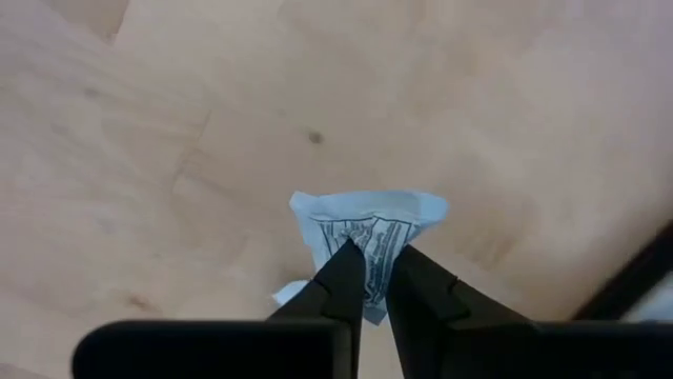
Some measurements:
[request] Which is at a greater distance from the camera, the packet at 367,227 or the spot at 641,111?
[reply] The spot at 641,111, it's more distant.
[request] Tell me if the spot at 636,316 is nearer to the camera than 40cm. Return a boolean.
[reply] true
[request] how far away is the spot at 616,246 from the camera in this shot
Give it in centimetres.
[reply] Close to 18.6cm.
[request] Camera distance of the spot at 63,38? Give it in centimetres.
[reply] Close to 13.7cm.
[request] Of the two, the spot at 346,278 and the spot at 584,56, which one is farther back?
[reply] The spot at 584,56 sits farther back.
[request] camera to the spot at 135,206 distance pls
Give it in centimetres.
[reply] Close to 16.3cm.
